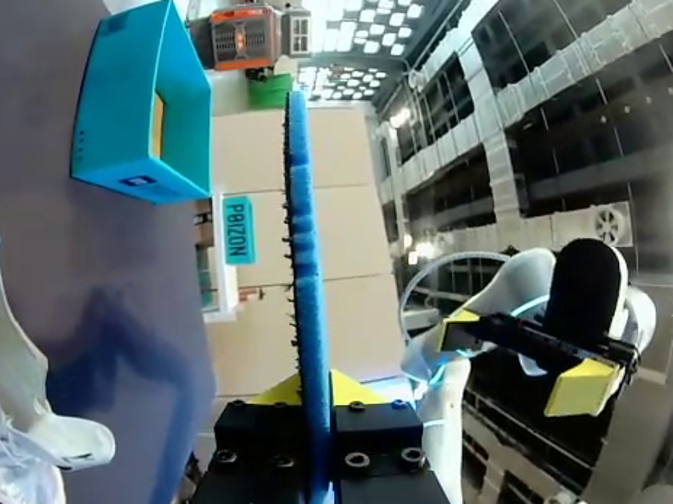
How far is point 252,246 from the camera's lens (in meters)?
1.81

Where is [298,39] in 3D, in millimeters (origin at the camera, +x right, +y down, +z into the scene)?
(-401, -2435, 2897)

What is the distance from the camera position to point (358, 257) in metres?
2.42

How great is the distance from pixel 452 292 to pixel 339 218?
5.04 meters

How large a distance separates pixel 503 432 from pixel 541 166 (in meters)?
5.07

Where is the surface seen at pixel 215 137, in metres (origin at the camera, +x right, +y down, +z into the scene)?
(-1.083, -1.047, 2.499)

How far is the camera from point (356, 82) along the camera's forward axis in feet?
24.86

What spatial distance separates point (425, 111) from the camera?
23.090ft

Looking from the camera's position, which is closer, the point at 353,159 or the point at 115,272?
the point at 115,272

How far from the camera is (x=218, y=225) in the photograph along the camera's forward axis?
5.581 feet

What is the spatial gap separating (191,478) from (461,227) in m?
6.51

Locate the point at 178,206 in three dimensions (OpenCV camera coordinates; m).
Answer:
(-0.457, -0.132, 0.801)

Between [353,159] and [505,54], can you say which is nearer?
[353,159]

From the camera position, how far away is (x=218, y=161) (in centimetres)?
247.3

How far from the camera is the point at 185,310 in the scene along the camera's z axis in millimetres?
801

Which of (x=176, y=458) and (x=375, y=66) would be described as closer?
(x=176, y=458)

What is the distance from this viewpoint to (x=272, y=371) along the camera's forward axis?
2093 mm

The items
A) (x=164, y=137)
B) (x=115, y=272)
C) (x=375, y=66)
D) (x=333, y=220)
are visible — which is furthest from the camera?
(x=375, y=66)

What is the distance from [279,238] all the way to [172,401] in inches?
72.87

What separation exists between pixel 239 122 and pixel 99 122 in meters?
2.50

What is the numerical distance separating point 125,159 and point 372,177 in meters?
2.44

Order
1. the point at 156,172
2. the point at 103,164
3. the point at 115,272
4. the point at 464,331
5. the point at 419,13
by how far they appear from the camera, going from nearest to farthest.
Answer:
the point at 464,331, the point at 103,164, the point at 156,172, the point at 115,272, the point at 419,13

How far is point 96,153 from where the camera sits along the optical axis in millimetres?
311
